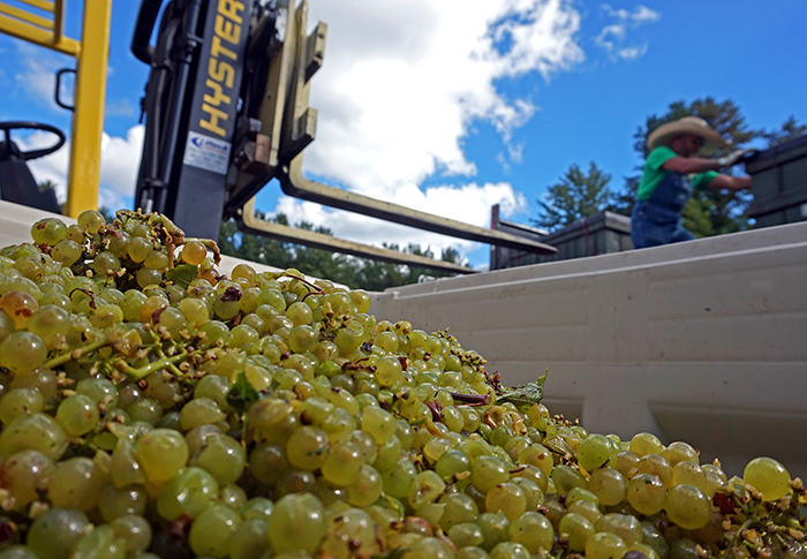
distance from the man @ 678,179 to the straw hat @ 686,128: 0.26 m
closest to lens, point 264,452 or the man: Point 264,452
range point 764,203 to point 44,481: 3.03 m
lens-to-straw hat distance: 2.95 m
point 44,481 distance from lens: 0.75 m
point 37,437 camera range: 0.76 m
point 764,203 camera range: 2.83 m
